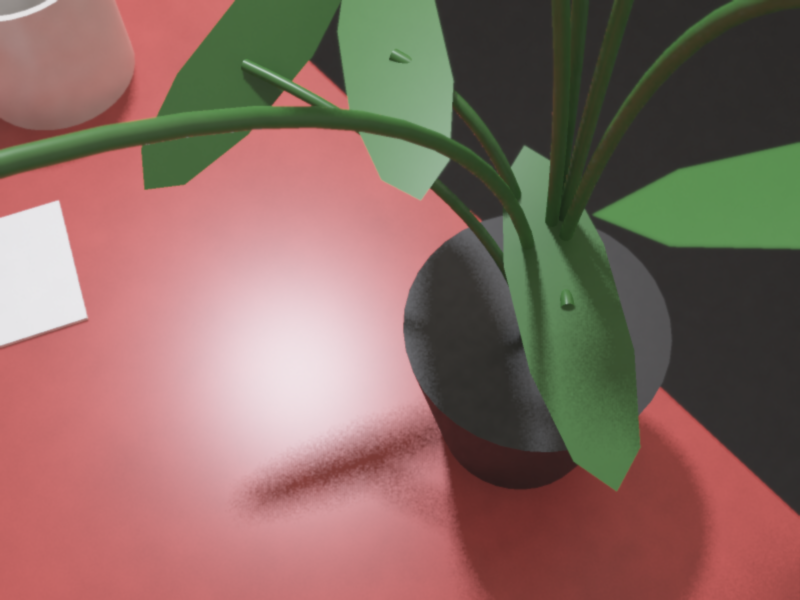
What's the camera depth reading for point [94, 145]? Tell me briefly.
Seen from the camera, point [94, 145] lies at a depth of 14.5 cm.
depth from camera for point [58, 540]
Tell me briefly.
From the lens, point [58, 540] is about 39.5 cm away.
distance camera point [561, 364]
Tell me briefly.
The estimated depth of point [561, 364] from the camera is 26.9 cm.
